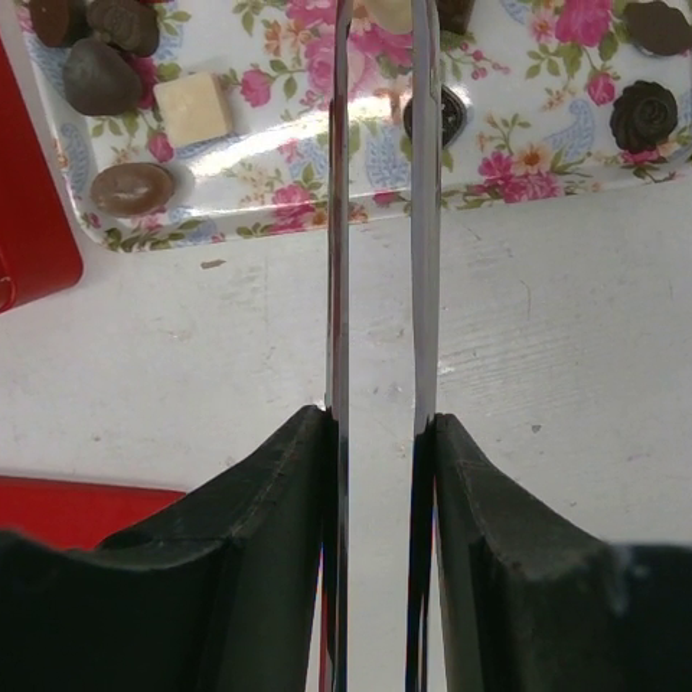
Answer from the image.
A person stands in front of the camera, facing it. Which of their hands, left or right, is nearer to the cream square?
right
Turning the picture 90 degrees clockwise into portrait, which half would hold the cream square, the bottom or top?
top
